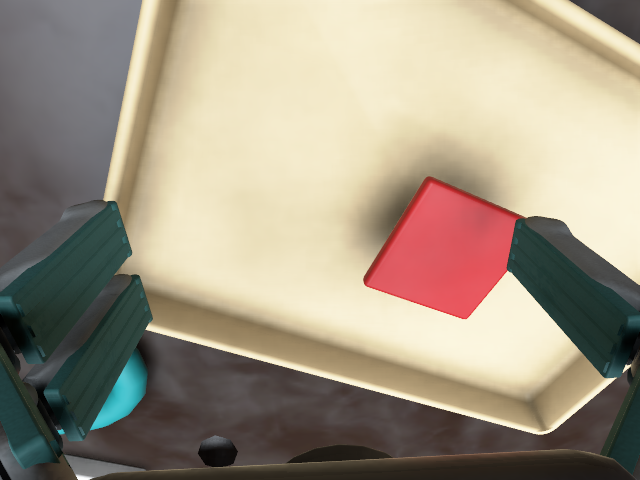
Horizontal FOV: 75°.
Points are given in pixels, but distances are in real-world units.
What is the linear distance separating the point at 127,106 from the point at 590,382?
258 mm

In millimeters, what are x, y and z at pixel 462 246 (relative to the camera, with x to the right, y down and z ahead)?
(55, 3, 161)

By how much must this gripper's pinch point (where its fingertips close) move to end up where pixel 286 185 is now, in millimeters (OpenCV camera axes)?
(-16, -27, 43)

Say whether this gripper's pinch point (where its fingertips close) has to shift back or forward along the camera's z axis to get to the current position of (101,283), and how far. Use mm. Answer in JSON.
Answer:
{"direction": "back", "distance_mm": 21}

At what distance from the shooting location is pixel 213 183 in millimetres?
174

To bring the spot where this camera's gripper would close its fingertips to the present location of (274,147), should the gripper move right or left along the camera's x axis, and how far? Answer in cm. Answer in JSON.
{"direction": "left", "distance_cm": 2.0}

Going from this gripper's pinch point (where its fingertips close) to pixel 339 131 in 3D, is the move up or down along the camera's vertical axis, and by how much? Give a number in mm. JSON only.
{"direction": "up", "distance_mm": 47}

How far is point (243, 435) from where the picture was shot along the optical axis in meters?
0.277

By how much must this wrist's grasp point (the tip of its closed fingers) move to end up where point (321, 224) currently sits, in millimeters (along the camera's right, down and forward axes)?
(-1, -11, 54)

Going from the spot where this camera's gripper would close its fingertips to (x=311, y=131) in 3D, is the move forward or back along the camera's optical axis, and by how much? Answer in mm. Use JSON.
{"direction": "forward", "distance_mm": 31}

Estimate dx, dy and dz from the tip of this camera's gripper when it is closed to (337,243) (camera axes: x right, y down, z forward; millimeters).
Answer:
(7, -2, 60)

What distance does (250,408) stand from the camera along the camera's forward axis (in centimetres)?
26.2

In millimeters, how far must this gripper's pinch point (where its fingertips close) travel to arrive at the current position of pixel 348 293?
80

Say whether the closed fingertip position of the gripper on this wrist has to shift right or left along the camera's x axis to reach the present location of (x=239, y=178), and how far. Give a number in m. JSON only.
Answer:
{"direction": "left", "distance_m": 0.035}

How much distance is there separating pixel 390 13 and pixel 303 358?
0.155m

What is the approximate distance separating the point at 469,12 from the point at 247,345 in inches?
6.49

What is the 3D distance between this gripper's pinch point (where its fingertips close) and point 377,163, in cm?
5.8

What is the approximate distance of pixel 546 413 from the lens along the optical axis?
244 mm

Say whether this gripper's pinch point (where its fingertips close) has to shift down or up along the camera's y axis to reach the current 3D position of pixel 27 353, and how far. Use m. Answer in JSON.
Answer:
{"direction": "down", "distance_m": 0.020}

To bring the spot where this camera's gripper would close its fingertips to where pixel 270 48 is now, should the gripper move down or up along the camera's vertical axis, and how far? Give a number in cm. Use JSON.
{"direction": "up", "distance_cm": 7.2}
